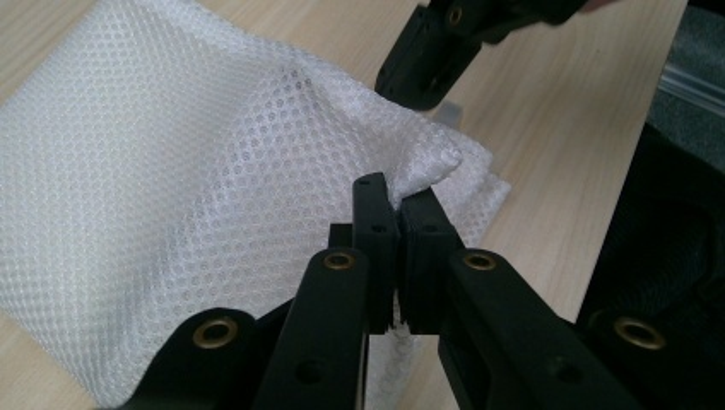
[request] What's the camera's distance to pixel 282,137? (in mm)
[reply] 120 millimetres
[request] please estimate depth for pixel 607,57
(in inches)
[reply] 8.0 inches
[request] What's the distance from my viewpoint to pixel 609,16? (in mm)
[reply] 215 millimetres
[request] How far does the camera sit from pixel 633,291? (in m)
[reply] 0.169 metres
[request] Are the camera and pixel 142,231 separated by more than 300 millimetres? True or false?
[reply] False
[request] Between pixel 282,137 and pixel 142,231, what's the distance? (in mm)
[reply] 67 millimetres
